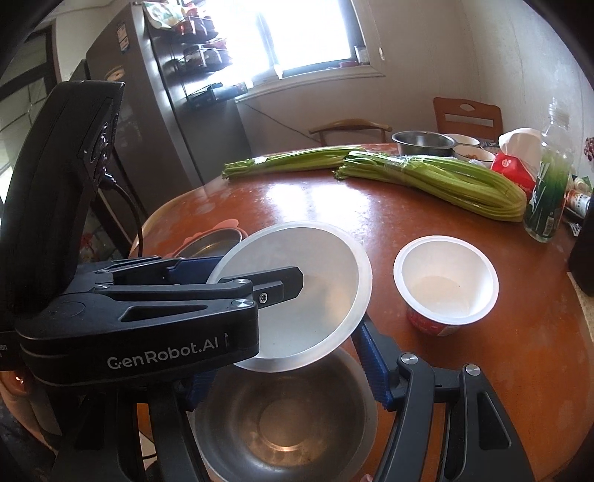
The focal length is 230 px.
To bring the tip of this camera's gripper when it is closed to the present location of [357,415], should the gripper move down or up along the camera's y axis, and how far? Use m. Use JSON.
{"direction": "down", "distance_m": 0.079}

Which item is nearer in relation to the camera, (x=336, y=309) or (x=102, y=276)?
(x=102, y=276)

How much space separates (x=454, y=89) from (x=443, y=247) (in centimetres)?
136.6

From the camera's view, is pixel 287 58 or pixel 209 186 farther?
pixel 287 58

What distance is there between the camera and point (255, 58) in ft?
3.48

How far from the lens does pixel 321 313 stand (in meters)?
0.16

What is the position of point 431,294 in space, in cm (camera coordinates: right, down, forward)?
(15.0, 4.5, 21.2)

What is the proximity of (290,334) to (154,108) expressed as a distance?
103.2 centimetres

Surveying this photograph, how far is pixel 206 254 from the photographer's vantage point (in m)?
0.34

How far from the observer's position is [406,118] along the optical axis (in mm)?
1041

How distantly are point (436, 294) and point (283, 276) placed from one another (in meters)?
0.18

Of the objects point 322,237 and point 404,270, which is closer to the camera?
point 322,237

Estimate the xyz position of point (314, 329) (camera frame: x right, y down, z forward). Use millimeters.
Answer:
(15, 53, 151)

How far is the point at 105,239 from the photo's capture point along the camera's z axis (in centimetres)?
143.5

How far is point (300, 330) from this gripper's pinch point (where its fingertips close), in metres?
0.03

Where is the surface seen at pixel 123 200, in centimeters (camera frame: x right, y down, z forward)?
(-109.1, -34.2, 115.0)

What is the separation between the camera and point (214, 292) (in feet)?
0.27

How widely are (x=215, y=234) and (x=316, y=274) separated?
0.23 m

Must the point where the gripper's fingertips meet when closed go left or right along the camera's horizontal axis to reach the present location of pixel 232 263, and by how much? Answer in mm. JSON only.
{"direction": "left", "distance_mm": 44}

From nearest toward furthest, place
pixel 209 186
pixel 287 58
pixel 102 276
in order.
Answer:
1. pixel 102 276
2. pixel 209 186
3. pixel 287 58

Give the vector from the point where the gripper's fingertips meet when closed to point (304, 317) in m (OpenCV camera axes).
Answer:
(0.007, 0.009, 0.030)

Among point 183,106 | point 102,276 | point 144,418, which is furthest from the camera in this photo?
point 183,106

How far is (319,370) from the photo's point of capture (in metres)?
0.17

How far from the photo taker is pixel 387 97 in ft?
3.28

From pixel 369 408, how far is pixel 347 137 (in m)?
1.38

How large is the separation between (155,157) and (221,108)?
48.9 cm

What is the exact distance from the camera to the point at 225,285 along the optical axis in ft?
0.30
